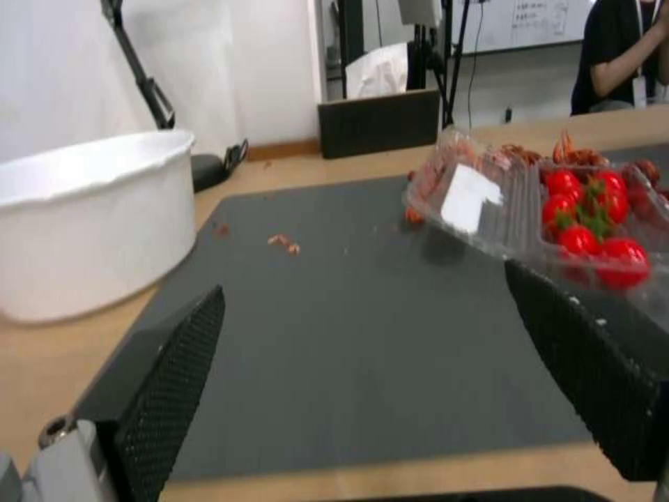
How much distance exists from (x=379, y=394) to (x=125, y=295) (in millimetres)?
263

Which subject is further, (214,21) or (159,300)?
(214,21)

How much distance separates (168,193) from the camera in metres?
0.334

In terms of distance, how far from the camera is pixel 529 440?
17.5 centimetres

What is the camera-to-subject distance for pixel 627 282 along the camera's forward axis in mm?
234

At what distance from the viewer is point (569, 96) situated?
265.8 cm

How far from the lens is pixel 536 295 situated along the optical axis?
9.9cm

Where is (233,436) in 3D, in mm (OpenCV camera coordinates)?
(-59, 81, 200)

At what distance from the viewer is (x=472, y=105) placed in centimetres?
270.8

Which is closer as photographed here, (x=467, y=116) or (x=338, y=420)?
(x=338, y=420)

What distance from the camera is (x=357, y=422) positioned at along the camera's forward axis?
197mm

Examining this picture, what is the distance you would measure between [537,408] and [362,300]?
138 millimetres

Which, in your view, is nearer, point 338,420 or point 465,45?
point 338,420

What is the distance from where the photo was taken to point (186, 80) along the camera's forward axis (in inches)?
28.20

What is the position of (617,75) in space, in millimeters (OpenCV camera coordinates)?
(1327, -622, 1569)

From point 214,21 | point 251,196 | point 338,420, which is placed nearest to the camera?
point 338,420

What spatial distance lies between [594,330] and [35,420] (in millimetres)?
316

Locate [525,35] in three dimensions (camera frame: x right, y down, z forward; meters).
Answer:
(1.348, -1.144, 2.362)

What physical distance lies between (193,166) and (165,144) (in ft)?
0.571

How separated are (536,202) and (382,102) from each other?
0.366 m

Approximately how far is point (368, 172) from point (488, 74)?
253.6 centimetres

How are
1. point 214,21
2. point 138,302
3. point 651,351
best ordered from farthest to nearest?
1. point 214,21
2. point 138,302
3. point 651,351

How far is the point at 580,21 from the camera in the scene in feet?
7.648
